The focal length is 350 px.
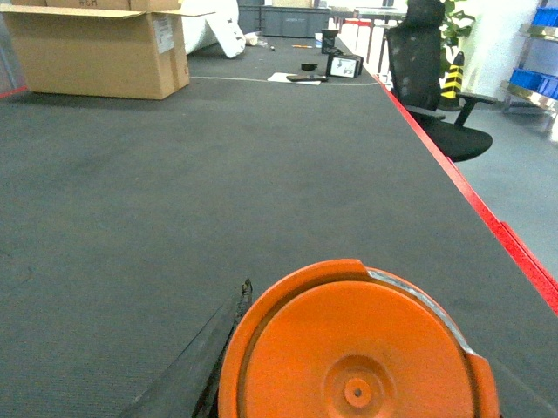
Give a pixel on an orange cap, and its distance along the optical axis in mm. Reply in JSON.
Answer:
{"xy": [357, 349], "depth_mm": 65}

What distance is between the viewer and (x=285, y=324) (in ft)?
0.221

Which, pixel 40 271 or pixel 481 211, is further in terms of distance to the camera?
pixel 481 211

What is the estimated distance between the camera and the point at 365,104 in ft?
3.793

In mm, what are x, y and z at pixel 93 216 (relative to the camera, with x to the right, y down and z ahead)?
(-304, -1, 553)

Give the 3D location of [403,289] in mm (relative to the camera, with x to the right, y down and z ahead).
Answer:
(25, 16, 75)

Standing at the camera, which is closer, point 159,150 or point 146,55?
point 159,150

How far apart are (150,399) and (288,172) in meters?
0.665

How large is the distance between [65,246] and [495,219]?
2.214ft

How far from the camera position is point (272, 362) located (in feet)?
0.215

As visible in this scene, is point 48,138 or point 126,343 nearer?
point 126,343

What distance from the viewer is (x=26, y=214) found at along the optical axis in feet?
1.812

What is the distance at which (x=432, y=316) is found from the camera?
6.9 cm

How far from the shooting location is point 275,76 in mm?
1471

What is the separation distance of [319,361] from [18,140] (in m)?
1.001

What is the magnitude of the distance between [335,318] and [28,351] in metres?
0.402

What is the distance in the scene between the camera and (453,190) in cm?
68.4

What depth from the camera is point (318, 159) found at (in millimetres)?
779
